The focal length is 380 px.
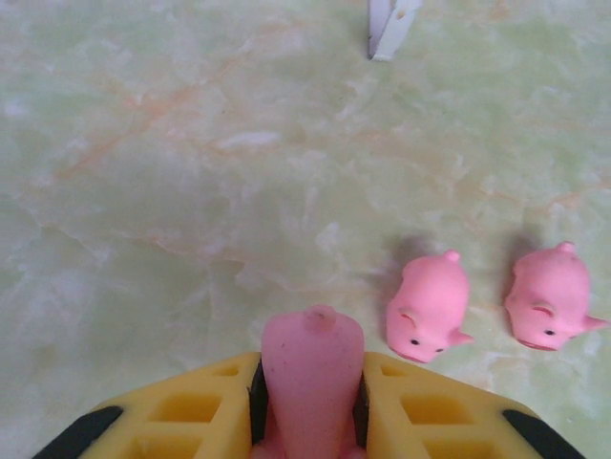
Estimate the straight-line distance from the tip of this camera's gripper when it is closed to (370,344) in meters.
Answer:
0.085

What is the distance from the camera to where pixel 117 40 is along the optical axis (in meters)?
0.187

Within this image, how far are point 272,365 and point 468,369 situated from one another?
0.131 m

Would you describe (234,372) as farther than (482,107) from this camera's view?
No

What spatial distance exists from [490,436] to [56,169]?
190mm

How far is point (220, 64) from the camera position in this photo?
19.2cm

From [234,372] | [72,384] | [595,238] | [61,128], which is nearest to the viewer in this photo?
[234,372]

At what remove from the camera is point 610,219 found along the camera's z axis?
204 mm

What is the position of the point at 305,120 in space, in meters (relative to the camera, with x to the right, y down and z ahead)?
(0.000, -0.056, 0.192)

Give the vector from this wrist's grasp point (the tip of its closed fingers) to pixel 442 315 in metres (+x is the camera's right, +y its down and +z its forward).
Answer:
(0.055, 0.005, 0.058)

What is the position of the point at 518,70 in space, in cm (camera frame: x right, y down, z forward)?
(12.5, -9.3, 21.8)

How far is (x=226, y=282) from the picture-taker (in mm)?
169

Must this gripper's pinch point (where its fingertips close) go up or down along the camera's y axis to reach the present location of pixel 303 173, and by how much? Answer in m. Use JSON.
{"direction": "up", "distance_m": 0.057}

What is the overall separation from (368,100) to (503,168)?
0.268 ft

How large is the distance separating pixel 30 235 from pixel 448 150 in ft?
0.671

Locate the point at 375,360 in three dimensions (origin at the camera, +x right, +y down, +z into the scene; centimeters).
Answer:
(1.6, 2.9, 8.4)

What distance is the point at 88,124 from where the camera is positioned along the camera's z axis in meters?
0.176

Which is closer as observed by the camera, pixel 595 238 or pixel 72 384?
pixel 72 384

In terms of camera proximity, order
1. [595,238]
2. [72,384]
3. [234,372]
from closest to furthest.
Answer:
[234,372] → [72,384] → [595,238]

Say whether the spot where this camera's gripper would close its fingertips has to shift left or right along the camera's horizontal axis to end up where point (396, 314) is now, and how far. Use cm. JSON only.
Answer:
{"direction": "right", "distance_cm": 3.7}

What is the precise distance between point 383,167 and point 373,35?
0.073m

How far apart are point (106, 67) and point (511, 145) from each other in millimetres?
216

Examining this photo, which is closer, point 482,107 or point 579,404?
point 579,404

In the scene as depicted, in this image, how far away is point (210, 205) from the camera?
0.175 meters

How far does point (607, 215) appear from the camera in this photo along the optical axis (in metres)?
0.204

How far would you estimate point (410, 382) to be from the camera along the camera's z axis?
7.2 cm

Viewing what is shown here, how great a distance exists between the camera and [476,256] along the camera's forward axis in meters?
0.188
